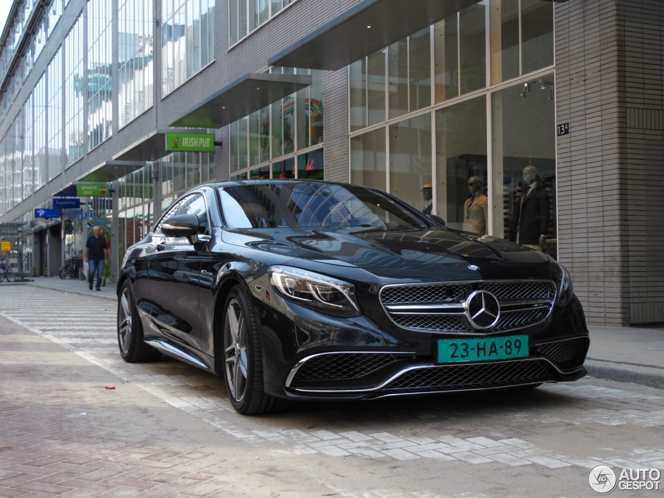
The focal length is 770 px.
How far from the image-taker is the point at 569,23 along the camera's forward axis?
32.1 feet

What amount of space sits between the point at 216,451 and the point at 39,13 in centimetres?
6008

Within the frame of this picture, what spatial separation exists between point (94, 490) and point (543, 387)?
3.29 metres

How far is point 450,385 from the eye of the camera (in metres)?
4.18

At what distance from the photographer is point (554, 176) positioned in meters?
10.0

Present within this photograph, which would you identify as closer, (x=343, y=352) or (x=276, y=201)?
(x=343, y=352)

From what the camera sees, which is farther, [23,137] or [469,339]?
[23,137]

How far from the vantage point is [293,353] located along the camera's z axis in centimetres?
407

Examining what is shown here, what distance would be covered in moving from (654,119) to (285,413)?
21.8 ft

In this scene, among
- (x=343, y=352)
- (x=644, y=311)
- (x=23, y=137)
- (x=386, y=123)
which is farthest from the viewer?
(x=23, y=137)

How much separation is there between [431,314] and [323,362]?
24.7 inches

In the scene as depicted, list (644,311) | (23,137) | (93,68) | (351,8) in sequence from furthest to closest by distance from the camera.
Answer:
(23,137) > (93,68) > (351,8) > (644,311)

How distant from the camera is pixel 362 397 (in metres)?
4.02

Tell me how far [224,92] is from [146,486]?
14.5 m

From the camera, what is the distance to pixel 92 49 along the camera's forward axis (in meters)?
41.5

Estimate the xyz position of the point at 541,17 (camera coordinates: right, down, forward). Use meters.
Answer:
(2.80, -3.10, 10.37)

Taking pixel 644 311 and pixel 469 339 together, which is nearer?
pixel 469 339

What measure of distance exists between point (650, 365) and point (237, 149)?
1702cm

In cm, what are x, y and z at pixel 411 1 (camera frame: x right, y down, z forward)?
(113, -354, 1107)

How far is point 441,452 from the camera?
3705mm

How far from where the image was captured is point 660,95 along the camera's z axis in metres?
9.27

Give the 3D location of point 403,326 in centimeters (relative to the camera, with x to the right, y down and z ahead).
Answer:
(38, 41, 407)

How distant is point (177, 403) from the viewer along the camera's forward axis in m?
5.19
